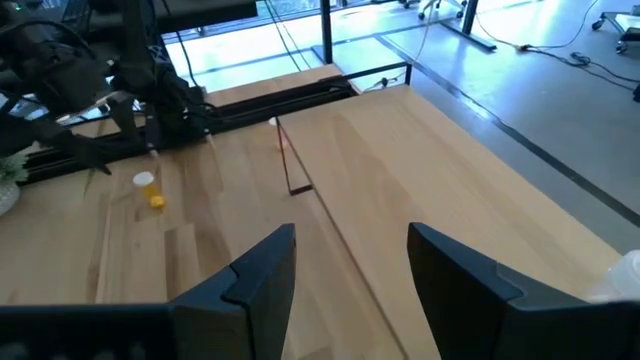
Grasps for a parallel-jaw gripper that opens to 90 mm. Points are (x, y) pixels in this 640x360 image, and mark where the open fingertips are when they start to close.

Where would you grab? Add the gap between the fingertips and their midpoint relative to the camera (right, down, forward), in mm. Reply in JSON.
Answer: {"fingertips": [[129, 201], [171, 189]], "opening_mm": 63, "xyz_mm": [-275, 24, 500]}

